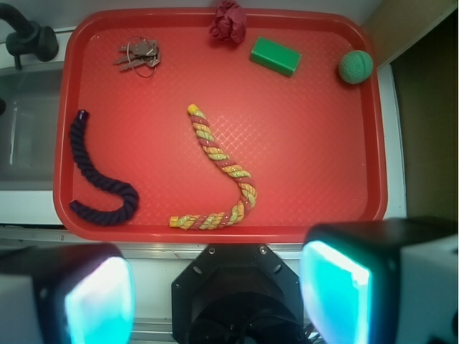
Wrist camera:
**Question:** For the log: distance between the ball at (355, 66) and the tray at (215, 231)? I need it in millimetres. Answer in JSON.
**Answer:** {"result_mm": 274}

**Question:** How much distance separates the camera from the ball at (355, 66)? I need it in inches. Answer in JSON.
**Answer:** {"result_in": 11.4}

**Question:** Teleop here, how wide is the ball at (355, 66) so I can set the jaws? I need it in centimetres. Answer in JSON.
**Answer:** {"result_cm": 4.4}

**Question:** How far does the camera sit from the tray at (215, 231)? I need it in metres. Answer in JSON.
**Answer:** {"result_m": 0.285}

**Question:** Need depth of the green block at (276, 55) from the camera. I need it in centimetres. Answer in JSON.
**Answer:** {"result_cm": 30.4}

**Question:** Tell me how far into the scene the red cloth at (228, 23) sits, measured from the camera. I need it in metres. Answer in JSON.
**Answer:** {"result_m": 0.279}

